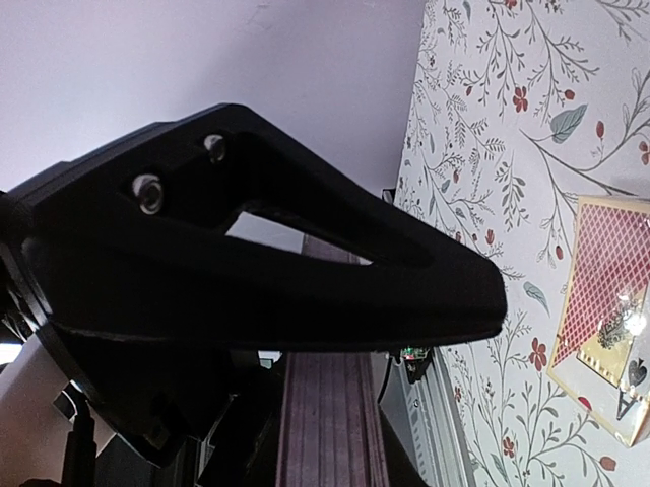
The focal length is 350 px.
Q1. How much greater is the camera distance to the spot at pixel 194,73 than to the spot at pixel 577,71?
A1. 30.4cm

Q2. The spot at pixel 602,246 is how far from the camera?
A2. 11.1cm

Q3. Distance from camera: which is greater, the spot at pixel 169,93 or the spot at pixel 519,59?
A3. the spot at pixel 169,93

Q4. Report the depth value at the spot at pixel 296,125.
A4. 50.2cm

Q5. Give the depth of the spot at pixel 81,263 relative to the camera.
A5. 3.9cm

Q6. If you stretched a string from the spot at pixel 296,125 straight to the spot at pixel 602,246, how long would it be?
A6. 45.8cm

